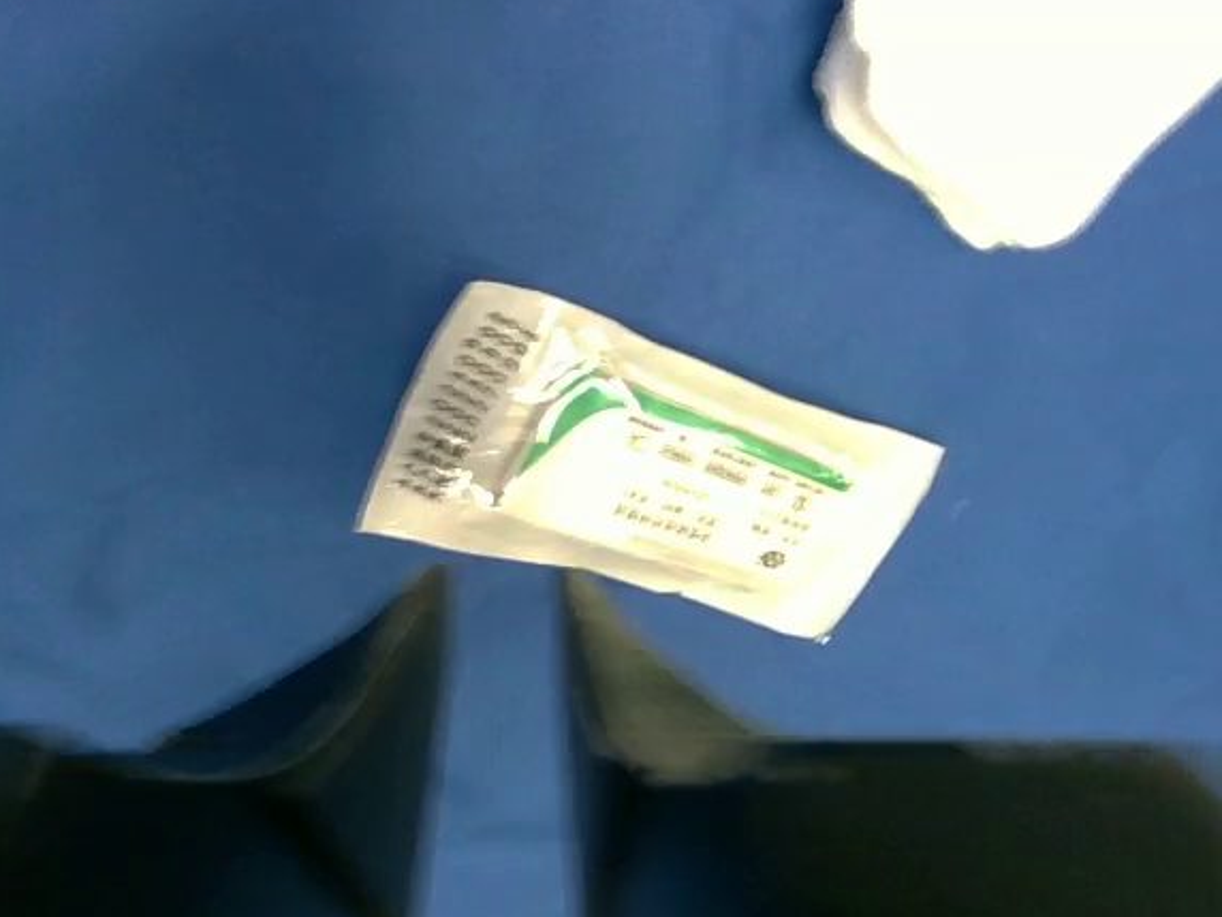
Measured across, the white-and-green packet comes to 5.4 cm.
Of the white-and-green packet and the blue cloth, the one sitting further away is the white-and-green packet.
